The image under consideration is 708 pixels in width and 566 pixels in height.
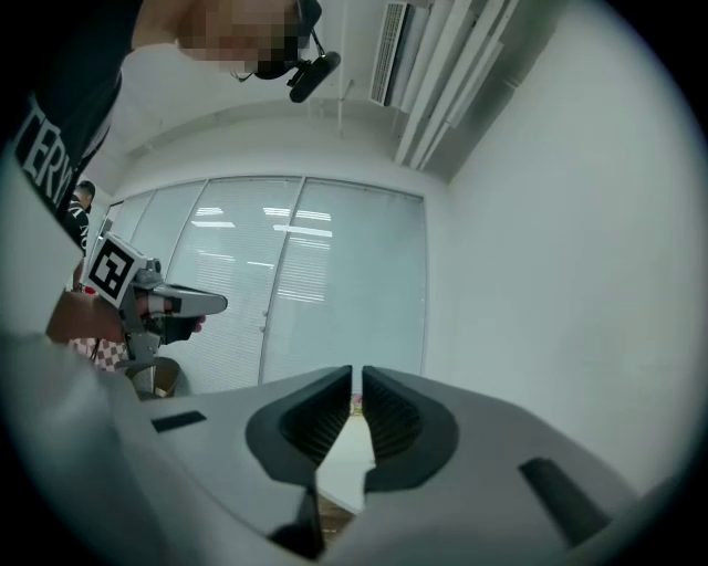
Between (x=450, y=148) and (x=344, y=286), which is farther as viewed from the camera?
(x=450, y=148)

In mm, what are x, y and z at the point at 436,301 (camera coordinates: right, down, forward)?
(606, 145, 1163)

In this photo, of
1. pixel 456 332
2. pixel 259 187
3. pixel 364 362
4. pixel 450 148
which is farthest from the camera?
pixel 450 148

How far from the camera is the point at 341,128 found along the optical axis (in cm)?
143.0

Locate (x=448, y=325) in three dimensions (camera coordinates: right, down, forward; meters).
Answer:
(0.696, 0.326, 1.123)

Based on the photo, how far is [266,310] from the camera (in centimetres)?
101.1

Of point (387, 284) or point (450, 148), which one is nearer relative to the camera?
point (387, 284)

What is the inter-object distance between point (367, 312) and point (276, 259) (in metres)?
0.74

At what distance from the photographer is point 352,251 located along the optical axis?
1198 mm

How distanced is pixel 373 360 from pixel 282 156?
6.615 ft

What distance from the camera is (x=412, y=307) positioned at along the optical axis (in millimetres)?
1143

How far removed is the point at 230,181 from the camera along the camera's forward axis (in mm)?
1239

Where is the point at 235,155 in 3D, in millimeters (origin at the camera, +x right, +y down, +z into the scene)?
(-1324, -1401, 1339)

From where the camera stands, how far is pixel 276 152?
1392mm

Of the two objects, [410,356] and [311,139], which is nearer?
[410,356]

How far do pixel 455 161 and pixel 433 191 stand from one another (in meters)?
0.48

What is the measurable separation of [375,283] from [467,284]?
696 mm

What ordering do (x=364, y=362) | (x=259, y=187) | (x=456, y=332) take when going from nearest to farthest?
(x=364, y=362), (x=456, y=332), (x=259, y=187)

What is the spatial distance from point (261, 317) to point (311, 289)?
0.38m

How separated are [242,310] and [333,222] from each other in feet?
2.99

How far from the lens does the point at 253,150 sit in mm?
1374

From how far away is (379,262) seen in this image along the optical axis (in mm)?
1201

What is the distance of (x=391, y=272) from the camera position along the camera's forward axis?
1192 mm
